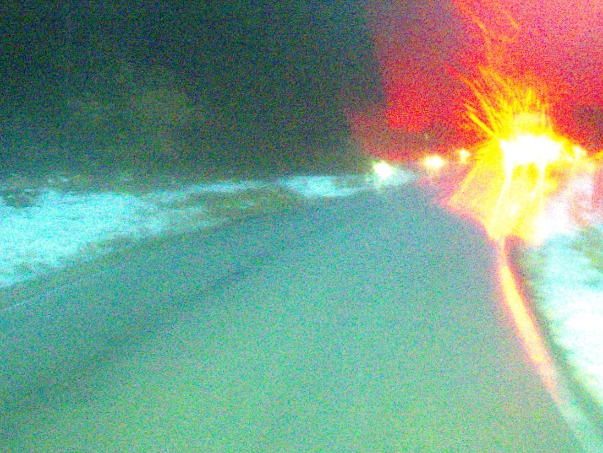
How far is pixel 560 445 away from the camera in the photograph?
32.5ft

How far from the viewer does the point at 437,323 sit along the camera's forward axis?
16693 millimetres

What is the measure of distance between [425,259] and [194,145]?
72.2 feet

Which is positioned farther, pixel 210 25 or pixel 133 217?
pixel 210 25

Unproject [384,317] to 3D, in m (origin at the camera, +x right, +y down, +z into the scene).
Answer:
(0.76, 0.82, 17.26)

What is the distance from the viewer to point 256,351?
563 inches

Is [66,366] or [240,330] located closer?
[66,366]

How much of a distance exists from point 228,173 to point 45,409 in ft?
152

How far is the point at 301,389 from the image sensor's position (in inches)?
480

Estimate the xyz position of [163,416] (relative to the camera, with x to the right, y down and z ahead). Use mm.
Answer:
(-794, 1083, 10853)

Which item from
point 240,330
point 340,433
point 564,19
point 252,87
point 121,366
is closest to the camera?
point 340,433

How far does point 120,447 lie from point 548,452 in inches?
87.8

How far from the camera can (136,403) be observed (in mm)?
11501

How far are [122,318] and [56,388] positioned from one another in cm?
523

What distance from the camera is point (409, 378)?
12.5m

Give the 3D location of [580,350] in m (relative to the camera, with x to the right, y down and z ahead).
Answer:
(2.18, 0.96, 14.73)

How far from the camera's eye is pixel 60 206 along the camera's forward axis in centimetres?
3964

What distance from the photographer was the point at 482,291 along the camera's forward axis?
66.3 ft

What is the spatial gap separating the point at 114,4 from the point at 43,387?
195 ft

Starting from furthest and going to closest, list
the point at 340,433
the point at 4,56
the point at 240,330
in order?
the point at 4,56, the point at 240,330, the point at 340,433

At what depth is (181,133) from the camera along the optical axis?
4732 cm

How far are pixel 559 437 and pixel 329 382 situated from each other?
266 cm

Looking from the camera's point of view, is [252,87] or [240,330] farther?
[252,87]
